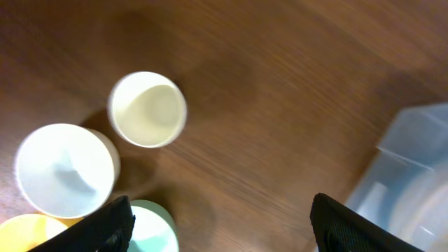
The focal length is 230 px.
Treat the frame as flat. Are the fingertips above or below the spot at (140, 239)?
Above.
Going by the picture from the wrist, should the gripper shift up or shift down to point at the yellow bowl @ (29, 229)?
Down.
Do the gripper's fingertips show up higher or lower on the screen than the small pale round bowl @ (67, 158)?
Lower.
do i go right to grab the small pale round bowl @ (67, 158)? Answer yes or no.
No.
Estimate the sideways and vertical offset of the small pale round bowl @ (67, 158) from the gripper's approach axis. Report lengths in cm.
Left: 22.1 cm and down: 10.7 cm.
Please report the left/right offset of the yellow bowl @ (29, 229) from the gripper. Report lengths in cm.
Left: 27.9 cm.
